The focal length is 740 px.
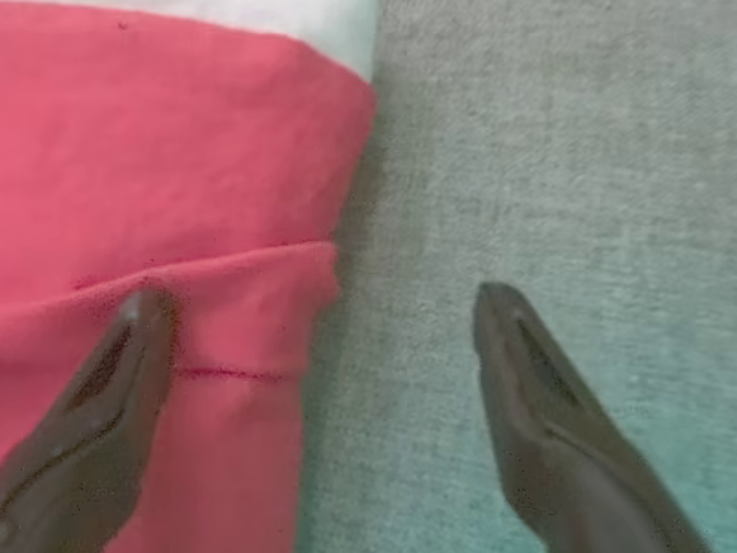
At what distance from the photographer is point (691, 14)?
14.3cm

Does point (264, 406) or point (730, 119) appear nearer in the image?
point (264, 406)

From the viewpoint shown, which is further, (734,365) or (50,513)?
(734,365)

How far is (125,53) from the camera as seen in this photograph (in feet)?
0.38

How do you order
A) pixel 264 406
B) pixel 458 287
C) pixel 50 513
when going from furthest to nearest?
1. pixel 458 287
2. pixel 264 406
3. pixel 50 513

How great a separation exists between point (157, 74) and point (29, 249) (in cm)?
3.4

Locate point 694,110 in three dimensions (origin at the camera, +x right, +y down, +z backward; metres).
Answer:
(0.058, -0.030, -0.135)

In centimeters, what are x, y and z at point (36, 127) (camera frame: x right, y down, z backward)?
(-5.2, -2.4, -11.3)

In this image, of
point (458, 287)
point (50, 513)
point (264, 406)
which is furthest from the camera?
point (458, 287)

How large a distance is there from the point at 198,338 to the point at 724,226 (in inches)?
3.46

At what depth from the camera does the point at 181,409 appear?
0.340 ft

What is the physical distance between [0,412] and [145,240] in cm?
3.2

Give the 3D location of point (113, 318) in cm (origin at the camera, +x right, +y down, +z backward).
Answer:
(-3.4, 0.6, -9.6)

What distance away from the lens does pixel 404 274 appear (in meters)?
0.13

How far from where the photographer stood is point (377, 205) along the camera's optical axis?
0.14 m

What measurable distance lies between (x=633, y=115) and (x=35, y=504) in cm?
11.6

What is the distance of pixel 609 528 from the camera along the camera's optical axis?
7.3 centimetres

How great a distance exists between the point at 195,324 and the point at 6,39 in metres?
0.06

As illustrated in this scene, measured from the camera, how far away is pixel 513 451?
8.7 cm

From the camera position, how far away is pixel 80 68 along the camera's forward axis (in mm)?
115

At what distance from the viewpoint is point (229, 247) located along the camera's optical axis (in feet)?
0.36
